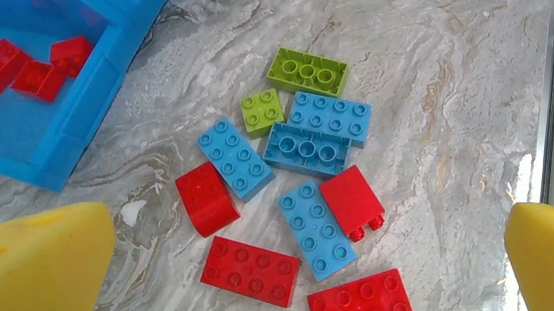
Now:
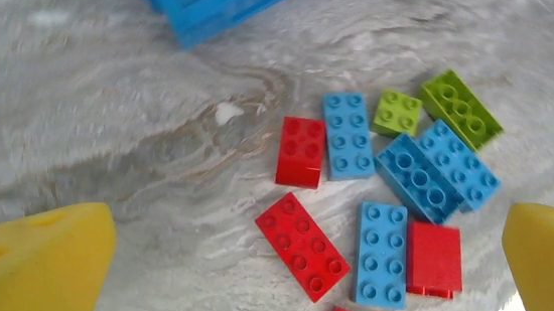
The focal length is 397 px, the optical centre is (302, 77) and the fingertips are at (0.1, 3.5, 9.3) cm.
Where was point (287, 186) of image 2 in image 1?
[215, 233]
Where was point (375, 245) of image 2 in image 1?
[304, 226]
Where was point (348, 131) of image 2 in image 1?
[230, 154]
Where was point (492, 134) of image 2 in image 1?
[341, 73]
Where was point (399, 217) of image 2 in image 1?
[309, 190]
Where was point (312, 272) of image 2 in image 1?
[271, 285]
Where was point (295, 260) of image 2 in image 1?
[252, 286]
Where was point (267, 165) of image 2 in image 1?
[190, 228]
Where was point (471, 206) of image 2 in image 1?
[360, 139]
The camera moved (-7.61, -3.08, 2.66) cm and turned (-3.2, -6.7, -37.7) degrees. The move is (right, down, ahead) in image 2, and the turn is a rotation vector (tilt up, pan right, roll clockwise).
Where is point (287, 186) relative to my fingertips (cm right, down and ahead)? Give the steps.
In image 1: (215, 233)
Lens distortion: small
With the camera's turn undone = (215, 233) rotated by (3.2, 6.7, 37.7) degrees = (194, 138)
Shift in x = 194 - 287 = -93 px
Pixels from centre = 194 - 302 = -108 px
Depth = (focal length * move right - pixels from centre * move ahead) / shift = (397 * (-7.61) - (-108) * 2.66) / (-93) = (-3021.17 - (-287.28)) / (-93) = -2733.89 / (-93) = 29.4 cm
Right of the camera = (x - centre x) * depth / focal length = (287 - 302) * 29.4 / 397 = -1.1 cm
Down from the camera = (y - centre y) * depth / focal length = (186 - 77) * 29.4 / 397 = 8.1 cm
From the fingertips = (right, down, depth) - fingertips = (-1.1, 8.1, 29.4) - (0.1, 3.5, 9.3) = (-1.2, 4.6, 20.1) cm
Between the fingers? no
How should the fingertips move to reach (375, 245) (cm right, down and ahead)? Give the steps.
In image 1: (304, 226)
Lens distortion: small
With the camera's turn undone = (304, 226) rotated by (3.2, 6.7, 37.7) degrees = (264, 187)
Shift in x = 264 - 375 = -111 px
Pixels from centre = 264 - 302 = -38 px
Depth = (focal length * move right - pixels from centre * move ahead) / shift = (397 * (-7.61) - (-38) * 2.66) / (-111) = (-3021.17 - (-101.08)) / (-111) = -2920.09 / (-111) = 26.3 cm
Right of the camera = (x - centre x) * depth / focal length = (375 - 302) * 26.3 / 397 = 4.8 cm
Down from the camera = (y - centre y) * depth / focal length = (245 - 77) * 26.3 / 397 = 11.1 cm
From the fingertips = (right, down, depth) - fingertips = (4.8, 11.1, 26.3) - (0.1, 3.5, 9.3) = (4.7, 7.6, 17.0) cm
Between the fingers? no
